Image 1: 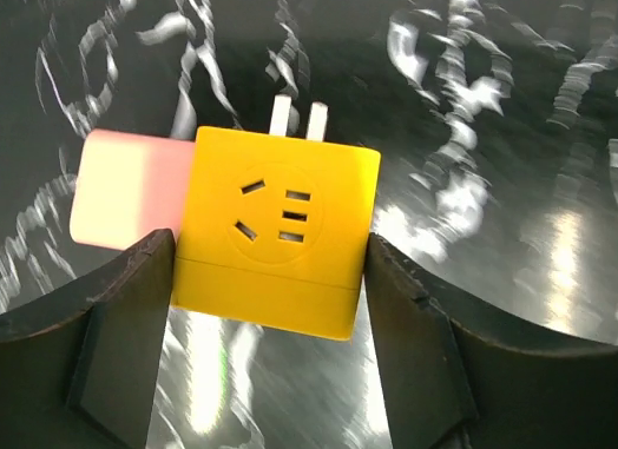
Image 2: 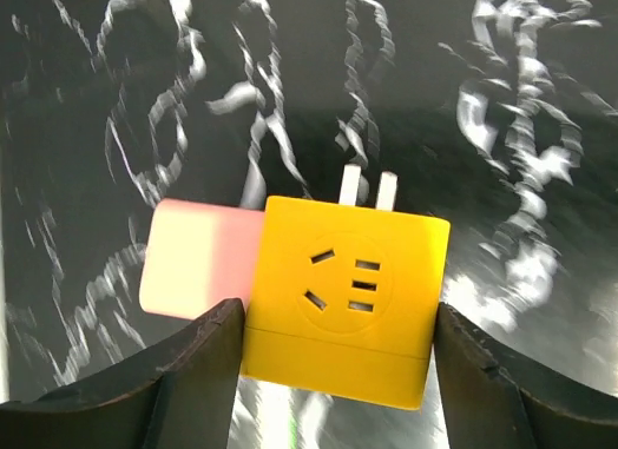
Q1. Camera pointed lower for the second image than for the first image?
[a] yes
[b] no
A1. [b] no

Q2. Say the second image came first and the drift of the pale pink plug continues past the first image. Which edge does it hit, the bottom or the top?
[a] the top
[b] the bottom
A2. [a] the top

